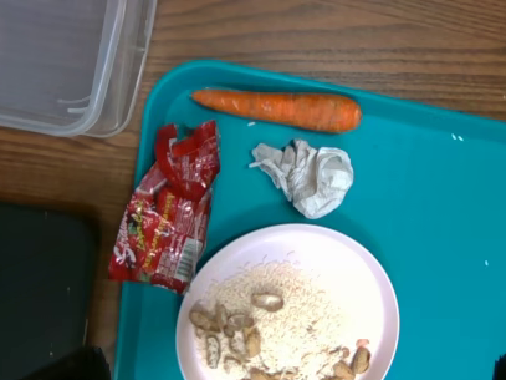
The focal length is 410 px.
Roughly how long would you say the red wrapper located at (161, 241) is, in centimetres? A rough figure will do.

close to 11 cm

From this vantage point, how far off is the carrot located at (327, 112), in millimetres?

Roughly 306 mm from the viewpoint.

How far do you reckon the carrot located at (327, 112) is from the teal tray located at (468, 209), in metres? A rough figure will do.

Just about 0.16 m.

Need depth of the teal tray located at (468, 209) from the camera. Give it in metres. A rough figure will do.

Around 0.37 m.

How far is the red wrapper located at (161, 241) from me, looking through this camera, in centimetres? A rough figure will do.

Looks like 30 cm.

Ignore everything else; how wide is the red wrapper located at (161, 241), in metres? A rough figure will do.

The red wrapper located at (161, 241): about 0.06 m.

